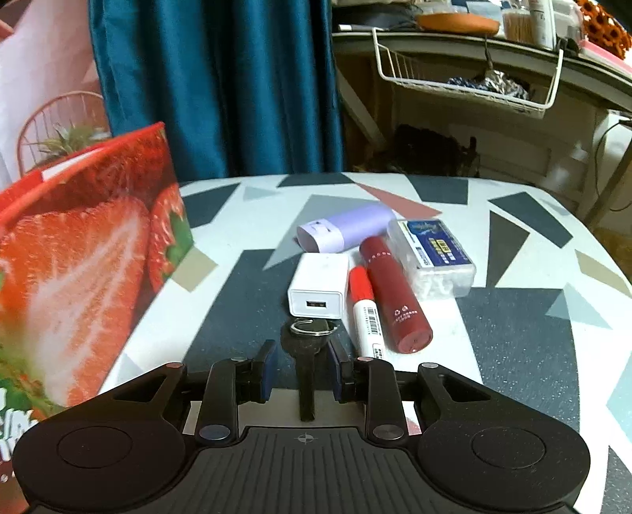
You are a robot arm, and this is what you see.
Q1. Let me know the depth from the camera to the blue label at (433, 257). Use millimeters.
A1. approximately 198 mm

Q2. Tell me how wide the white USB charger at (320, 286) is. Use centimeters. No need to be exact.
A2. approximately 4 cm

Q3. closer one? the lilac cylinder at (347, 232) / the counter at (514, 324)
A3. the counter

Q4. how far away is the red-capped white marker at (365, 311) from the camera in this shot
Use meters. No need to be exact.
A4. approximately 0.18 m

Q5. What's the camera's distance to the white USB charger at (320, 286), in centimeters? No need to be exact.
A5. approximately 19 cm

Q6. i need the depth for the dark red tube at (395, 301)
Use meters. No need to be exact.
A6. approximately 0.18 m

